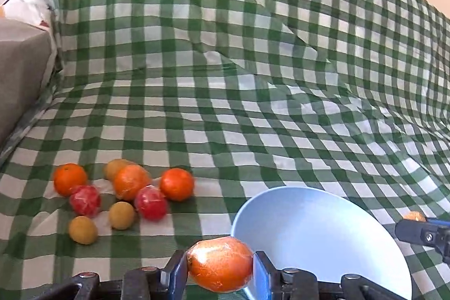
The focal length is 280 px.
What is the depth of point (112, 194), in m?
0.287
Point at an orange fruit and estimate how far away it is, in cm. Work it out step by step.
Position in the image: (175, 182)
Edges: (160, 182), (193, 186)
Span in the image = √((193 − 160)² + (186 − 182)²) = 33 px
Physical span ≈ 3.6 cm
Depth = focal length × physical span ÷ span in the image = 280 × 3.6 ÷ 33 = 30.5 cm
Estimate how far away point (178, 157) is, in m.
0.365
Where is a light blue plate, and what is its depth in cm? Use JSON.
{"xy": [312, 230], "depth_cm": 30.3}
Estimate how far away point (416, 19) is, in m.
0.608
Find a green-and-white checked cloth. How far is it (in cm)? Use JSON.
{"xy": [255, 64], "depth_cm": 56.2}
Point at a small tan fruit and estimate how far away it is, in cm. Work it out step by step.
Position in the image: (120, 212)
Edges: (121, 201), (121, 229)
Span in the image = 229 − 201 = 28 px
Physical span ≈ 2.6 cm
Depth = focal length × physical span ÷ span in the image = 280 × 2.6 ÷ 28 = 26.0 cm
